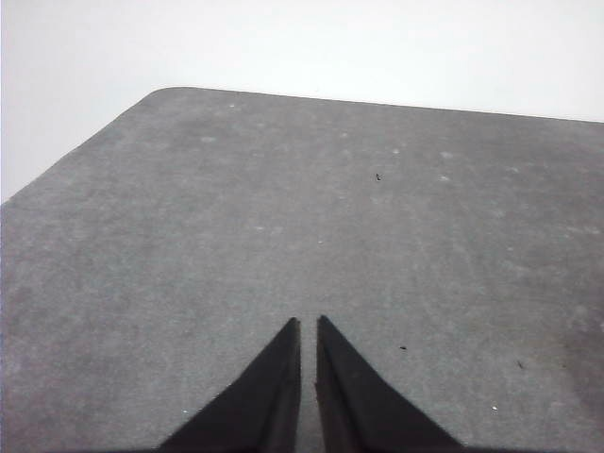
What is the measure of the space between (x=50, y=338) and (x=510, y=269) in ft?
1.112

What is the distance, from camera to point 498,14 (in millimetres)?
641

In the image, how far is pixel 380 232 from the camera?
389mm

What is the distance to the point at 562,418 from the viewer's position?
0.240 m

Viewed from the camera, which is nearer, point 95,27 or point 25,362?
point 25,362

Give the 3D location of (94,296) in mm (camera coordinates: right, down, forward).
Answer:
(-147, 48, 296)

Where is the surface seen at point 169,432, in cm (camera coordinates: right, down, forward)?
(-7.1, 10.5, 21.9)

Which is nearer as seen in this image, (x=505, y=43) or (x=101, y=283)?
(x=101, y=283)

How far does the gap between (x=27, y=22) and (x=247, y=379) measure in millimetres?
779

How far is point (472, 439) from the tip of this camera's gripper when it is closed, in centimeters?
15.7

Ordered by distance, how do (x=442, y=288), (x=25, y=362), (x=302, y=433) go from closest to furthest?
(x=302, y=433), (x=25, y=362), (x=442, y=288)

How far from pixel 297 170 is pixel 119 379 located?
301mm

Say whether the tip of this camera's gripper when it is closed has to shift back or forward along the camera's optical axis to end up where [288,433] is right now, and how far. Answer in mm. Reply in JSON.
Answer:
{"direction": "back", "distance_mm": 24}

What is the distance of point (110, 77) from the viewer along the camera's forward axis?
70.0 centimetres

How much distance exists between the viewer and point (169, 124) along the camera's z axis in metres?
0.579

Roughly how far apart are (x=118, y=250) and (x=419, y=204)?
0.285 m

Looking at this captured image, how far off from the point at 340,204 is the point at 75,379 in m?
0.270

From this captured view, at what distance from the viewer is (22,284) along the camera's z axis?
301mm

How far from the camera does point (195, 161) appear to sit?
0.487 m

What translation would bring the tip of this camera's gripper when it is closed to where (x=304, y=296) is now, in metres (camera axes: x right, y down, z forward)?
(-0.004, 0.021, 0.188)

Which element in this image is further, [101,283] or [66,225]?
[66,225]

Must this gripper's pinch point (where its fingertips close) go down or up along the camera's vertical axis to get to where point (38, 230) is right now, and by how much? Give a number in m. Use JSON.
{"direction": "up", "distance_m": 0.027}

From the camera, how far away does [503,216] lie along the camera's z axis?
43.0cm

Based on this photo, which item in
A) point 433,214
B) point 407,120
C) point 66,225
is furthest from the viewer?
point 407,120

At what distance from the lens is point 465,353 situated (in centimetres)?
27.7

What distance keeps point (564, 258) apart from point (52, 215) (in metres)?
0.448

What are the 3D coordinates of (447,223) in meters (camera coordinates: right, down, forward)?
(0.133, -0.004, 0.412)
